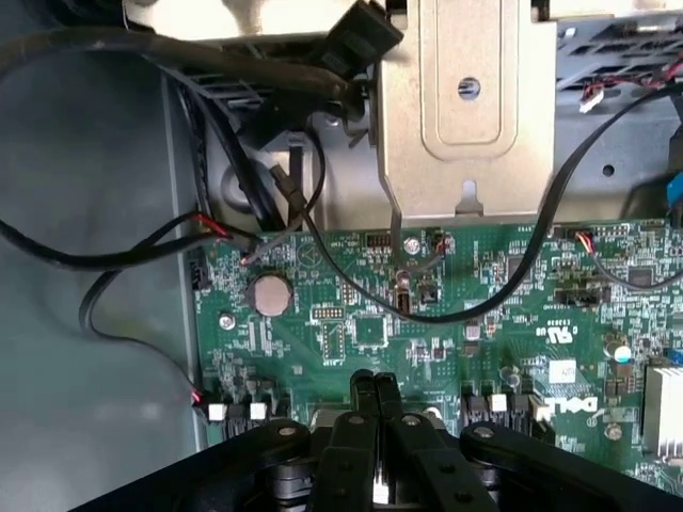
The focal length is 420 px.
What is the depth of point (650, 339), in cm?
20.6
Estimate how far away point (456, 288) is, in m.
0.207
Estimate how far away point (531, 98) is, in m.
0.116
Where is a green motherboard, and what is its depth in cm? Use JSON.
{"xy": [551, 341], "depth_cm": 20.9}
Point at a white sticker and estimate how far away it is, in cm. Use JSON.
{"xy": [560, 370], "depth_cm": 21.0}
